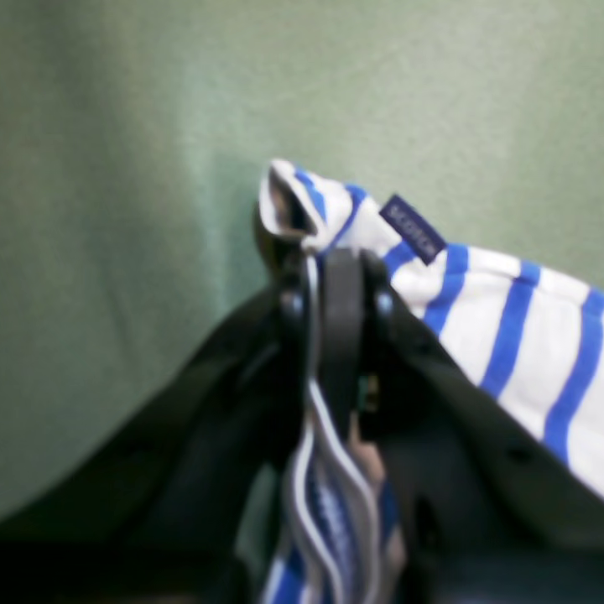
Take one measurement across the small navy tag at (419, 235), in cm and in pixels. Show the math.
Actual size ≈ 2.0 cm
Endpoints: (387, 200), (437, 254)
Size in the image = √((437 − 387)² + (254 − 200)²) = 74 px
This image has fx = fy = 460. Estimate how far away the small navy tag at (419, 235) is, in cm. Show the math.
Distance from the camera = focal length × actual size ÷ size in the image = 460 × 2.0 ÷ 74 = 12.4 cm
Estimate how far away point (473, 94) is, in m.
0.138
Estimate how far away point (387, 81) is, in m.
0.137
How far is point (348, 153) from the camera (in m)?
0.132
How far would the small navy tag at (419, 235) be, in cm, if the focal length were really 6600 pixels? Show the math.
Distance from the camera = focal length × actual size ÷ size in the image = 6600 × 2.0 ÷ 74 = 178.4 cm
